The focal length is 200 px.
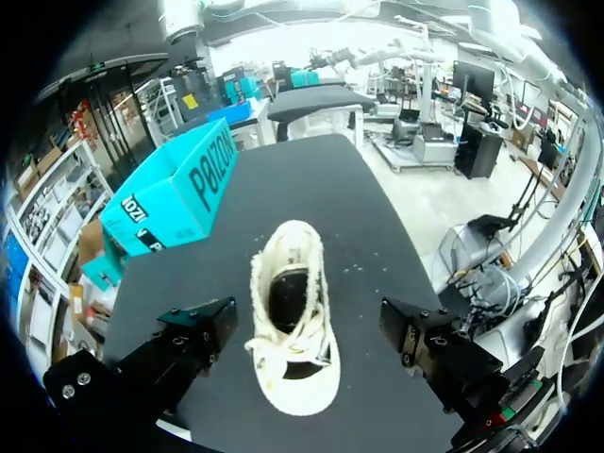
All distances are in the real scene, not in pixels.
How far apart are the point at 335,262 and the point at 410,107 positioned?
330.5 cm

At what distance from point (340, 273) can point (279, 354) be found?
0.16 m

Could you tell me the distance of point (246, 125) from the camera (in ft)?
3.82

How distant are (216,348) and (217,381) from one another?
21.7 centimetres

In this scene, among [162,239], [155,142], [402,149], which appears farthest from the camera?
[155,142]

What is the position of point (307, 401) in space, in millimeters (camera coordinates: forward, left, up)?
(150, 1, -172)

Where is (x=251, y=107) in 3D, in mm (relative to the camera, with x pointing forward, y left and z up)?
(1275, 437, 967)

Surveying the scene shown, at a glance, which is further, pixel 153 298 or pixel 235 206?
pixel 235 206

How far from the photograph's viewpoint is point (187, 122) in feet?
4.03

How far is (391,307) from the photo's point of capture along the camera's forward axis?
9.3 centimetres

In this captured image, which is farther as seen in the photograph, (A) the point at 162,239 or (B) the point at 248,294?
(A) the point at 162,239

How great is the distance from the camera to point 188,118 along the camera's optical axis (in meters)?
1.33

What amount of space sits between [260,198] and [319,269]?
308 mm

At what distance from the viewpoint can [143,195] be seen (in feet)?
0.91

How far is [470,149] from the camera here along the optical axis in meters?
1.35

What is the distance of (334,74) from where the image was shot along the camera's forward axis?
3.19m

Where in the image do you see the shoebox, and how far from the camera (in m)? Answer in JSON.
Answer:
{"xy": [175, 199], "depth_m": 0.301}

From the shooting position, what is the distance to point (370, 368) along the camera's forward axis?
194 millimetres

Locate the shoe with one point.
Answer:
(293, 320)
